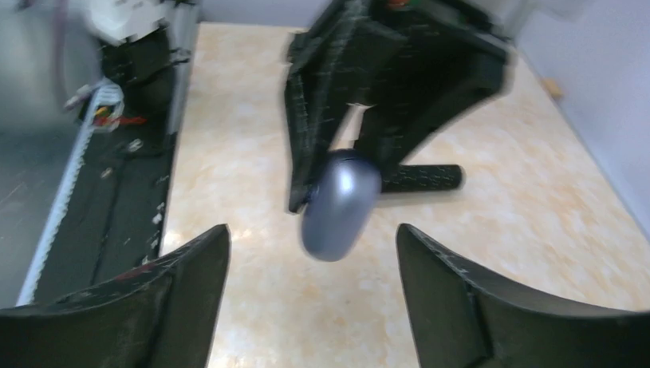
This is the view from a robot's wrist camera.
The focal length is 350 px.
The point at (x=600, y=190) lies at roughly 22.5in from the camera.
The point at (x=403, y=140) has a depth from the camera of 7.2in.
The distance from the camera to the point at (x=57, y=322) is 2.0in.
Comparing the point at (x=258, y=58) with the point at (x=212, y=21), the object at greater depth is the point at (x=212, y=21).
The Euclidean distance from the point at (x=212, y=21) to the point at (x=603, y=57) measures 30.3in.
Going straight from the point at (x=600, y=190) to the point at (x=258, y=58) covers 25.0in.
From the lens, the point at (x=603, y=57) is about 24.7in away.
